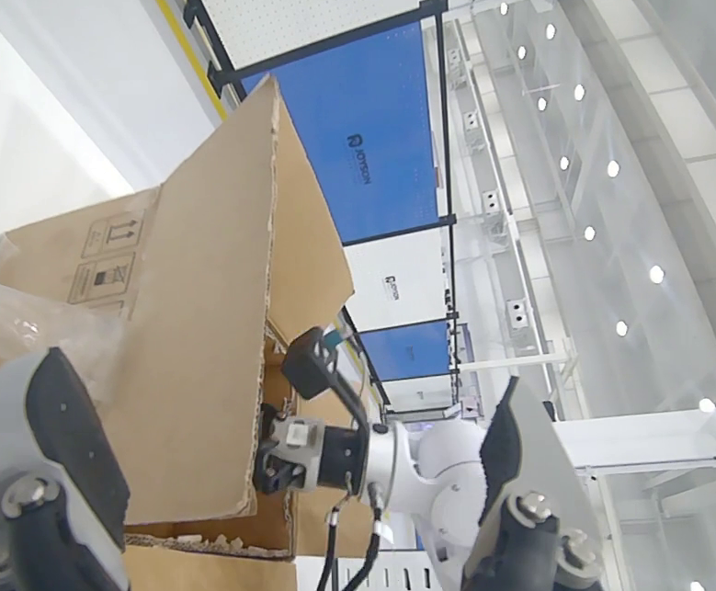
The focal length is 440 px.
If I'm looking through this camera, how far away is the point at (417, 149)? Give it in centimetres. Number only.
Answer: 273.2
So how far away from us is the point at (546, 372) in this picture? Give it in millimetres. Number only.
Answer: 6543
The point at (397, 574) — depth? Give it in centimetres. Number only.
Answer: 280.7
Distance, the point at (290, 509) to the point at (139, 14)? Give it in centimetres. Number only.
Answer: 200.6
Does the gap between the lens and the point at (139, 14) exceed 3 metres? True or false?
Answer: false
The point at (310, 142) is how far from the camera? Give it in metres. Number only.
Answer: 2.631
